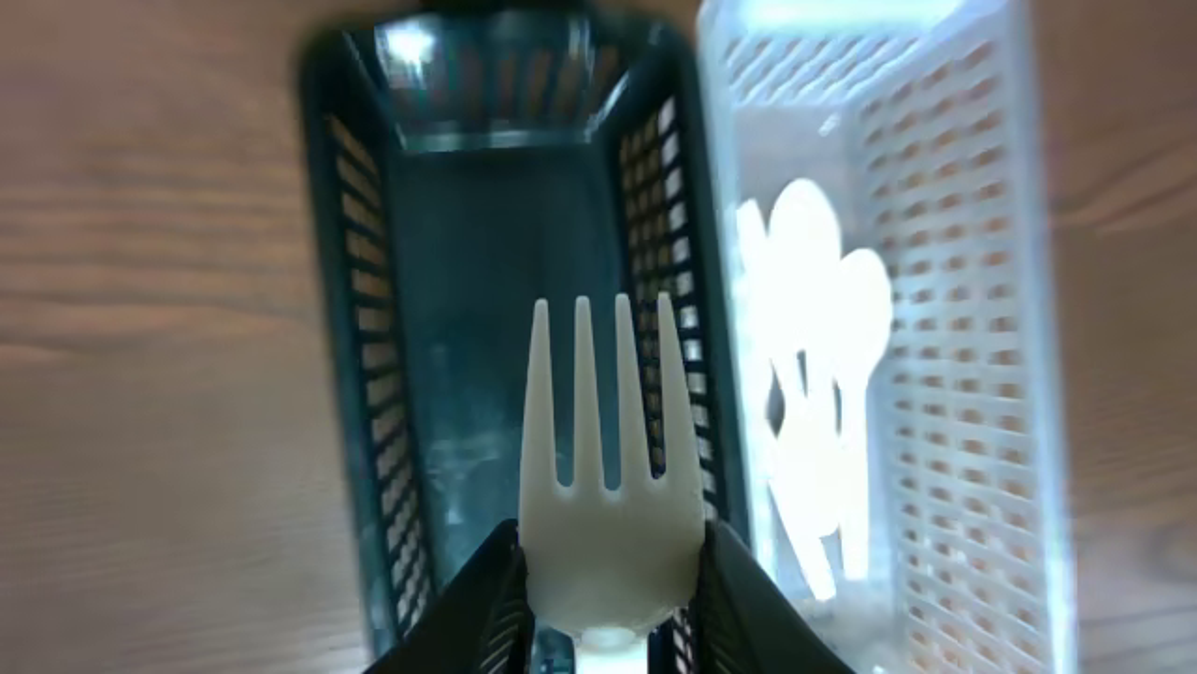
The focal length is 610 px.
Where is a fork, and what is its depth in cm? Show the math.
Position in the image: (608, 540)
Opposite edges: (520, 490), (699, 478)
Span in the image = sqrt((699 - 520)^2 + (490 - 478)^2) = 179 px
True span: about 2.5 cm
Distance = focal length * true span / span in the image = 610 * 2.5 / 179 = 8.5 cm
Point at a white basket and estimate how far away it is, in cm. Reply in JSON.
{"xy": [870, 94], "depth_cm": 28.3}
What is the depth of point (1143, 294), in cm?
36.5
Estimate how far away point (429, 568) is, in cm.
25.7
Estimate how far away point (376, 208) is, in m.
0.238
